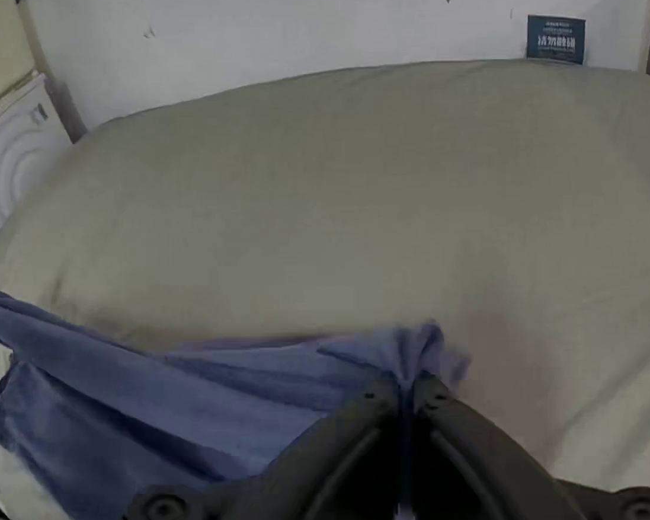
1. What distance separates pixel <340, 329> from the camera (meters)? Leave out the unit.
0.311
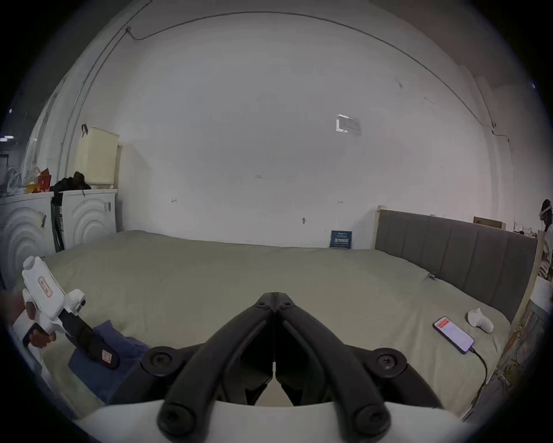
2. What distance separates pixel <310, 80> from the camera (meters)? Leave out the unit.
0.994
